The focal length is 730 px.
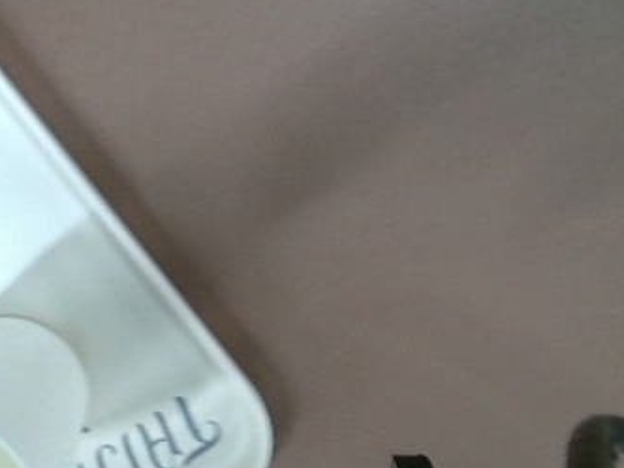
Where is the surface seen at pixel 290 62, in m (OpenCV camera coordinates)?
(-0.008, -0.057, 0.241)

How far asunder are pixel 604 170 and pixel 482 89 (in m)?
0.05

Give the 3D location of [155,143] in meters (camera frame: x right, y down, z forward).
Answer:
(-0.054, -0.031, 0.246)

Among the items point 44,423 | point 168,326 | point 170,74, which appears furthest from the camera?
point 168,326

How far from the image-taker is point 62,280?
25.4 cm

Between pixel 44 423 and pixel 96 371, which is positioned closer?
pixel 44 423

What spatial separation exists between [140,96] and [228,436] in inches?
5.09

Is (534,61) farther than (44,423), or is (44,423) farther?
(534,61)

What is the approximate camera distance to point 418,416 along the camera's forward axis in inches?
10.99

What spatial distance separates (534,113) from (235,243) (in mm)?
110

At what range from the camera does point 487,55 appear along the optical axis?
0.804 ft

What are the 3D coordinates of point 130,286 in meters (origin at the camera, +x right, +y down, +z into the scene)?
(-0.065, 0.019, 0.255)

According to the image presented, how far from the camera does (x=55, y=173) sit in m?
0.24

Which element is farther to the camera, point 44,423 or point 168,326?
point 168,326

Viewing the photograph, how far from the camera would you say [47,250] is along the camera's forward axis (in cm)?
25.0

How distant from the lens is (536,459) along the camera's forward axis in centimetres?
28.6

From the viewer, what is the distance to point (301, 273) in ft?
0.86

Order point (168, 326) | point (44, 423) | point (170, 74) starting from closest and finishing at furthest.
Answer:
point (44, 423)
point (170, 74)
point (168, 326)

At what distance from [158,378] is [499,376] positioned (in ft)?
0.41

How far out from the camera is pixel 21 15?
231 mm

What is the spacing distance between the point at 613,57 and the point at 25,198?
0.20m

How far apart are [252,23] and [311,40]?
0.02 m

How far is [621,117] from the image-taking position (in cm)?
25.3
